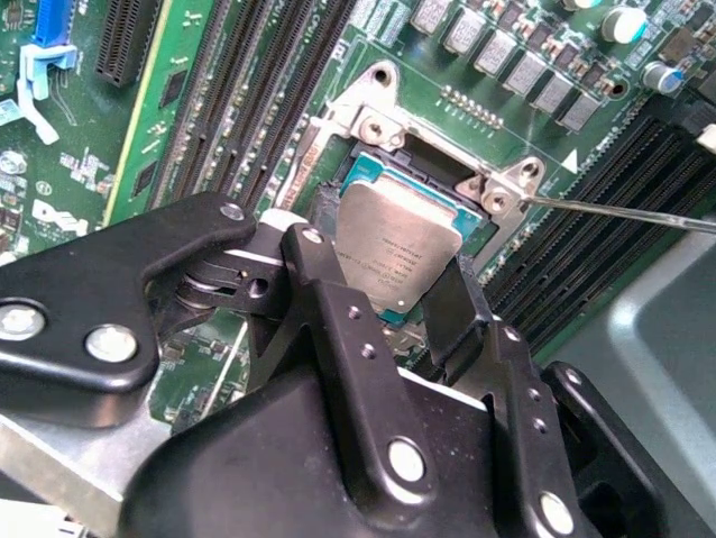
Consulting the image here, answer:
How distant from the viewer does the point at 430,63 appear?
12.6 cm

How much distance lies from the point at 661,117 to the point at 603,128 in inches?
0.60

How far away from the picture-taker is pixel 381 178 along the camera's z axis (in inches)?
5.51

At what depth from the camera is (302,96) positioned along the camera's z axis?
13.0cm

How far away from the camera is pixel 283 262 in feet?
0.35

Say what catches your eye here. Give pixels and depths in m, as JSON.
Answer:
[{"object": "cpu", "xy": [396, 242], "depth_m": 0.147}]

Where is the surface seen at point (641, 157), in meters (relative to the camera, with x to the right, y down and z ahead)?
(0.089, -0.035, 0.138)

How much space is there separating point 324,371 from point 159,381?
15.8cm

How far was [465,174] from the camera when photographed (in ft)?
0.47

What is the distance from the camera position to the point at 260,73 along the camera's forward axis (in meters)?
0.13

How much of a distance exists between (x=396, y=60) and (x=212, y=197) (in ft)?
0.21

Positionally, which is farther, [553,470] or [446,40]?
[446,40]

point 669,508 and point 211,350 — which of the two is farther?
point 211,350

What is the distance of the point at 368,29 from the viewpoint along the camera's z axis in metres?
0.12

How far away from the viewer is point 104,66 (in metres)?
0.12

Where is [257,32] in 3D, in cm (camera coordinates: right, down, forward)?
(-2.8, -6.5, 12.1)

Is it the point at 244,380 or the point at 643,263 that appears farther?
the point at 244,380

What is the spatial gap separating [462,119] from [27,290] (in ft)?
0.39
